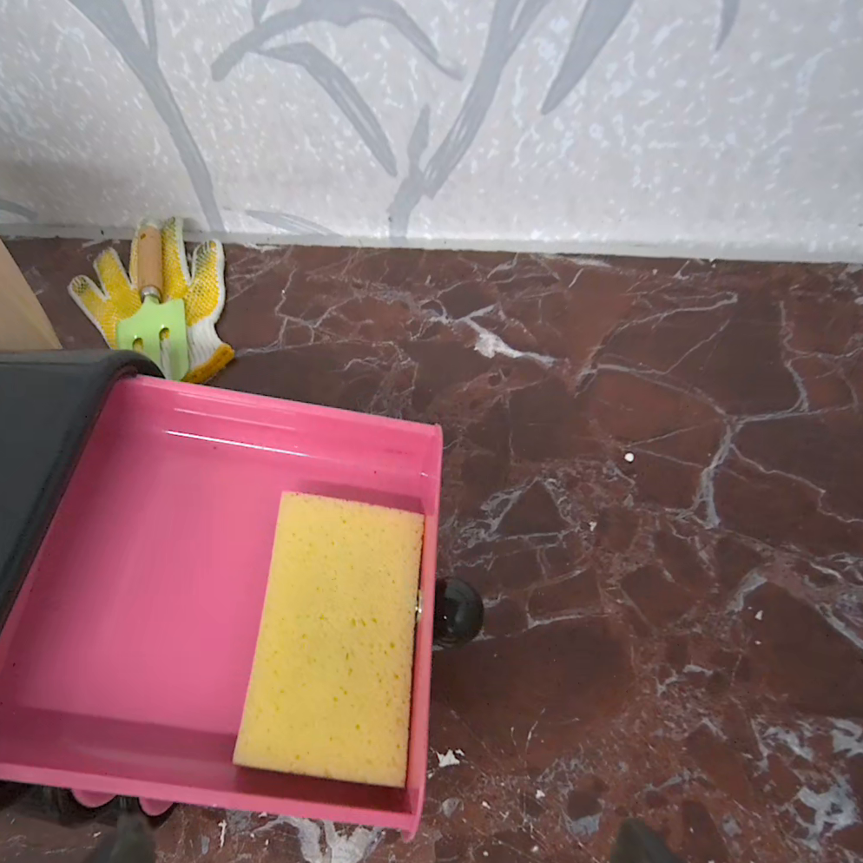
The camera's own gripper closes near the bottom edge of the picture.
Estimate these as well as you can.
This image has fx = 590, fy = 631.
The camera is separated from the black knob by 0.263 m.
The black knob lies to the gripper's right.
